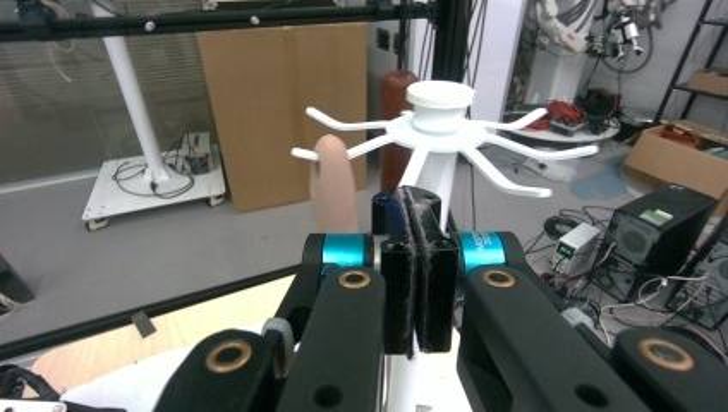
The camera sees the surface at (55,139) at a depth of 2.1 m.
Relative to the camera, the surface at (90,229) sits at a depth of 1.8 m.
The distance from the surface at (19,59) to the surface at (55,139) is 0.4 m.
